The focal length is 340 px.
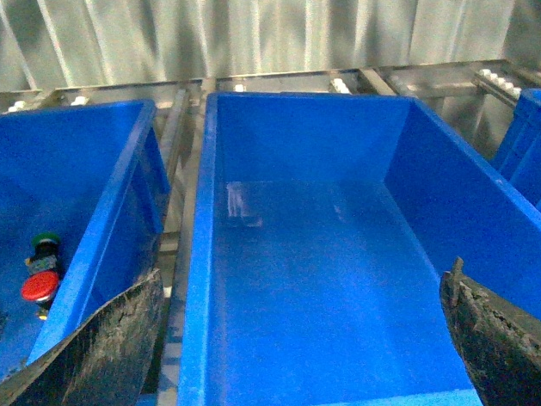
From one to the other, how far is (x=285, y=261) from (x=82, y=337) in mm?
454

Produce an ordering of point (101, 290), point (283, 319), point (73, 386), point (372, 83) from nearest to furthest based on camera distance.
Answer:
1. point (73, 386)
2. point (101, 290)
3. point (283, 319)
4. point (372, 83)

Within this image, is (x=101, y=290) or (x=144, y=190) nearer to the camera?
(x=101, y=290)

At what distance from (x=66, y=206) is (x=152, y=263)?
0.254 metres

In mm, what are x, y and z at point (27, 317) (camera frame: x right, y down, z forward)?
(-314, 148, 436)

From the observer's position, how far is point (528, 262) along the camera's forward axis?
0.352 metres

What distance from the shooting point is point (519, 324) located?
0.236ft

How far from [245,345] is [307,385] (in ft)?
0.277

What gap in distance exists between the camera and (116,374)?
0.078 meters

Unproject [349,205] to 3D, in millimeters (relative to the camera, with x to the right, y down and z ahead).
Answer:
(144, 4, 622)

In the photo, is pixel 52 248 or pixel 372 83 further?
pixel 372 83

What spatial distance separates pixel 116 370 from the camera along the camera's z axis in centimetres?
7.8

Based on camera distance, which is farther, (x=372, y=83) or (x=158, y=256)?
(x=372, y=83)

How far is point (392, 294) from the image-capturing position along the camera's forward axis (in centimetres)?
46.8

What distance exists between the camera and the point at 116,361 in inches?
3.06

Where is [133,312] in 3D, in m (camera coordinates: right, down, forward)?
(-0.034, 0.027, 0.083)

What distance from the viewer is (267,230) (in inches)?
22.41

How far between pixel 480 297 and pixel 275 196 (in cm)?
55.9

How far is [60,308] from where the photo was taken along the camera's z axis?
0.251 m

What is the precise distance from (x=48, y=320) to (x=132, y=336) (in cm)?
21.0

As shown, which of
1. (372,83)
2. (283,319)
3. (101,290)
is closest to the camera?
(101,290)

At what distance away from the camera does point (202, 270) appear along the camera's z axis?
10.79 inches

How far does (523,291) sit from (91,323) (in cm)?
42.1
